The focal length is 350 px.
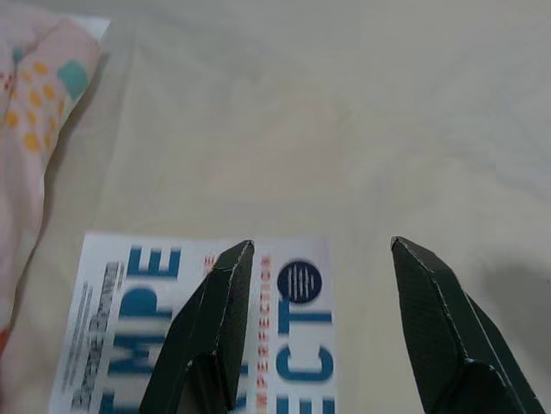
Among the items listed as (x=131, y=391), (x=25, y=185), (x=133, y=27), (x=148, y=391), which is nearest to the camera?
(x=148, y=391)

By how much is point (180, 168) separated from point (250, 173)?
0.073 meters

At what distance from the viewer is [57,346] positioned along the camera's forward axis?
0.257 m

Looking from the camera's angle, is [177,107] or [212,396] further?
[177,107]

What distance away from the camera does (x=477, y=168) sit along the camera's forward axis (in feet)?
1.128

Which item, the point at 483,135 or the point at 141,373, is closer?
the point at 141,373

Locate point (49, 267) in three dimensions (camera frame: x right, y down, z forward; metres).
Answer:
(-0.192, 0.051, 0.294)

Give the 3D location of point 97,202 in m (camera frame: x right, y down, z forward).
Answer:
(-0.178, -0.005, 0.348)

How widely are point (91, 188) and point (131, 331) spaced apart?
0.174 meters

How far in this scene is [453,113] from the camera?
1.300ft

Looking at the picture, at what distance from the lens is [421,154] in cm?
34.9

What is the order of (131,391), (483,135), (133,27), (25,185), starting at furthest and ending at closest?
(133,27) → (483,135) → (25,185) → (131,391)

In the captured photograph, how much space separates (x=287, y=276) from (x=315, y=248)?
0.098ft

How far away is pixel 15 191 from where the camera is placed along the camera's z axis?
0.910 feet

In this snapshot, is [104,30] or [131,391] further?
[104,30]

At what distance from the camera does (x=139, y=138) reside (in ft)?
1.287

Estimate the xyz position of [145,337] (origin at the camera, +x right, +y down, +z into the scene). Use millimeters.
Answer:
(-95, 94, 252)

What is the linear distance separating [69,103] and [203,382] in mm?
388

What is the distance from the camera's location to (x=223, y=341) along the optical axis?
74mm

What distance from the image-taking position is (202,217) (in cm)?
33.2

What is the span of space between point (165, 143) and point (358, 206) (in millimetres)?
217

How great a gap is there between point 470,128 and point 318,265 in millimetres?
253

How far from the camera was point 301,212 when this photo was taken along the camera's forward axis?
32.8 centimetres
